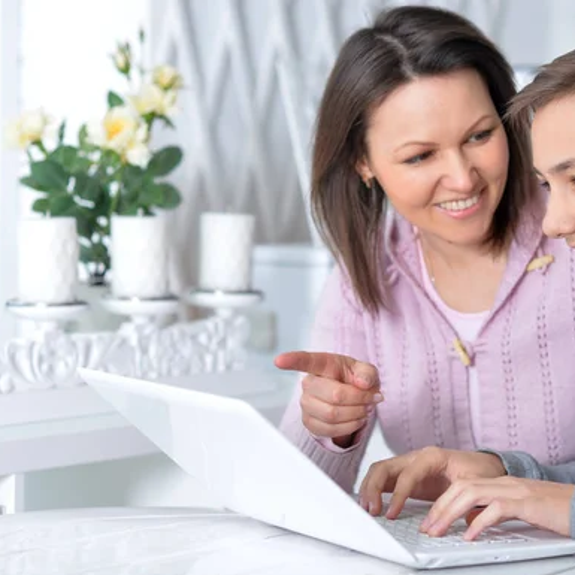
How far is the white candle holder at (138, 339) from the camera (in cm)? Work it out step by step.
Edge pixels: (139, 297), (139, 376)
True size ≈ 10.2 cm
Size in pixels = 376 − 297 = 79 px
Focal length ≈ 2000 px
Distance from the camera = focal length × true size / size in pixels = 2000 × 10.2 / 79 = 258.2 cm
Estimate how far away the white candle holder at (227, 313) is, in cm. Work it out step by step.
Edge pixels: (186, 301), (262, 301)
True size ≈ 10.3 cm
Size in pixels = 262 − 186 = 76 px
Distance from the camera = focal length × true size / size in pixels = 2000 × 10.3 / 76 = 271.1 cm
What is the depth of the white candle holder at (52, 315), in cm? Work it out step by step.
Edge pixels: (7, 308), (88, 308)
True size ≈ 10.0 cm
Size in pixels = 88 − 7 = 81 px
Distance from the camera = focal length × true size / size in pixels = 2000 × 10.0 / 81 = 246.9 cm
